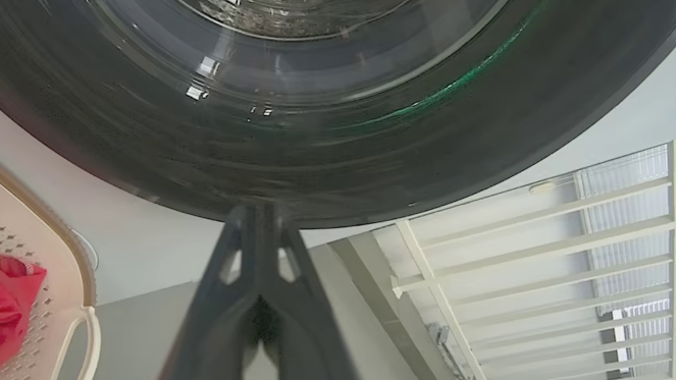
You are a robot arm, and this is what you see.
I'd like the distance from the camera to point (60, 353). Use centimeters.
41.5 cm
Give an estimate of the distance between point (595, 234) and point (61, 12). Use centimeters.
179.4 cm
How long would a straight line from point (38, 15) to point (164, 219) be in centimeters?
22.6 cm
Estimate how far point (461, 32) lies from point (367, 31) in the physical scene. Use centimeters.
6.4 cm
How far into the scene is point (61, 12), counting from the camera in centimeters?
28.5 cm
